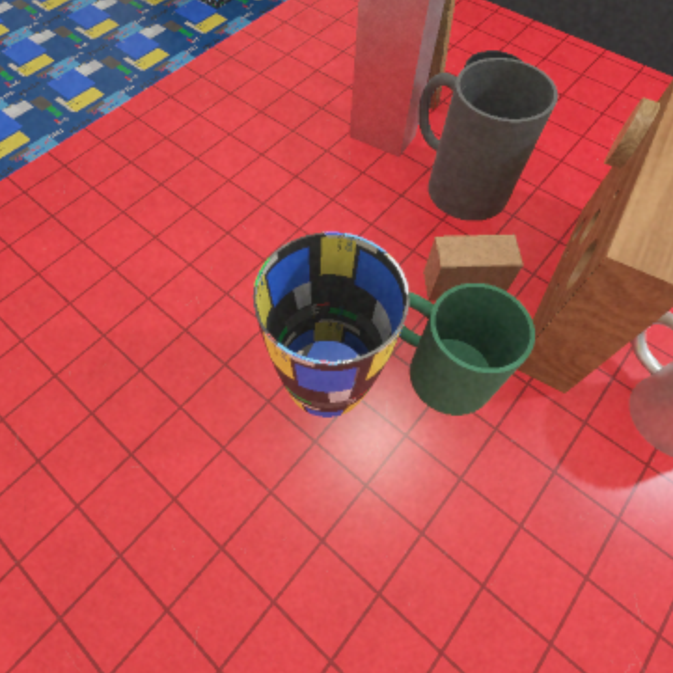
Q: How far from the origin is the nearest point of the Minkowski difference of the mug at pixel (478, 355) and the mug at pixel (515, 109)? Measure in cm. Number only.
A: 12.8
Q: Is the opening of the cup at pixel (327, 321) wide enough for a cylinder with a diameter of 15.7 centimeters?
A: Nope
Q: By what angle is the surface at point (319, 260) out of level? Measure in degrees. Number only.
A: 87
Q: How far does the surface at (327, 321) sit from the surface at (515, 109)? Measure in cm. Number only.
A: 25.4
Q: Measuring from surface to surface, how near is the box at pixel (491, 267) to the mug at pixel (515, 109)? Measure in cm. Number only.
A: 5.7
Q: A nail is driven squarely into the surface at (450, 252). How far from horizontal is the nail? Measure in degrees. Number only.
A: 89
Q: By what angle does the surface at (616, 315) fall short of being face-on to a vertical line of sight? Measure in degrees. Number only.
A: 90
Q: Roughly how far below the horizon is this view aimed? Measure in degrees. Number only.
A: 62
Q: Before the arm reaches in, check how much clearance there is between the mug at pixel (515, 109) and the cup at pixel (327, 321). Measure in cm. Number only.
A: 16.0
